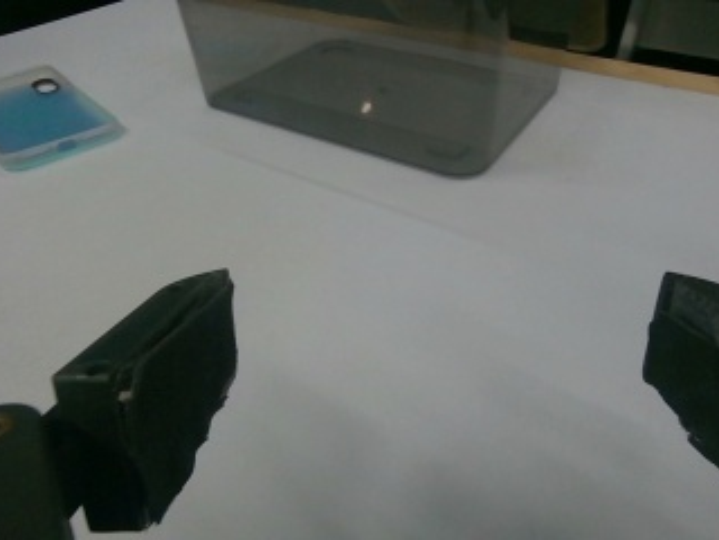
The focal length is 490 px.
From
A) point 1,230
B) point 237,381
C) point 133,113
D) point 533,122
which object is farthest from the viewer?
point 133,113

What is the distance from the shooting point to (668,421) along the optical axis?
0.160 meters

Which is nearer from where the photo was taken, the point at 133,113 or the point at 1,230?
the point at 1,230

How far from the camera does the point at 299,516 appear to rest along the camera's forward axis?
149 millimetres

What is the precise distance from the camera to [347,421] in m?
0.170

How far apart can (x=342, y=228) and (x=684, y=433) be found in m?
0.167

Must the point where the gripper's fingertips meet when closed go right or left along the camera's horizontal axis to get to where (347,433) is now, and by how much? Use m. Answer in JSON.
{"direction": "left", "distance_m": 0.020}

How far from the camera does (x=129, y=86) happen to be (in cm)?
40.2

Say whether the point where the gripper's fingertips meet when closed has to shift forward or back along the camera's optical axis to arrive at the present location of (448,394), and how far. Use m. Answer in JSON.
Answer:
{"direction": "forward", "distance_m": 0.063}

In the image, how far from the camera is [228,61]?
1.058 ft

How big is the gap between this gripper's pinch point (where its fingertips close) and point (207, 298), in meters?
0.050

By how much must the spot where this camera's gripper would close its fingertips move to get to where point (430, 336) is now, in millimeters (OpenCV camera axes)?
(13, 18, 83)

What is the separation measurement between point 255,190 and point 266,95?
3.12 inches

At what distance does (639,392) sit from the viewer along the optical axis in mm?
169

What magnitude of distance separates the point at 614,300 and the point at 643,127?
172 millimetres

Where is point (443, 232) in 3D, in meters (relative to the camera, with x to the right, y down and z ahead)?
(0.042, -0.018, 0.241)

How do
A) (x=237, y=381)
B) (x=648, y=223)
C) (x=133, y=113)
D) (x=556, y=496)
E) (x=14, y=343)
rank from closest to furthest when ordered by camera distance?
(x=556, y=496)
(x=237, y=381)
(x=14, y=343)
(x=648, y=223)
(x=133, y=113)

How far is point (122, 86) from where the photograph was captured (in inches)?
15.85

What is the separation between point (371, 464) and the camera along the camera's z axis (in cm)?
15.8

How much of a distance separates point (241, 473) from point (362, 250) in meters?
0.113

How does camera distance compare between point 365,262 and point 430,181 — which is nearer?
point 365,262

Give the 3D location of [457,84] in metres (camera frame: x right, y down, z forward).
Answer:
(0.049, -0.092, 0.239)

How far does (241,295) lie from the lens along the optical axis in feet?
0.716

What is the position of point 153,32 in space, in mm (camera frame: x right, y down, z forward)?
(-207, -239, 503)

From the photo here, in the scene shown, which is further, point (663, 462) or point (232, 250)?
point (232, 250)

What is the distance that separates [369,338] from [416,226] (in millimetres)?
75

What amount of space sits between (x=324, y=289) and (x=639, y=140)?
226 mm
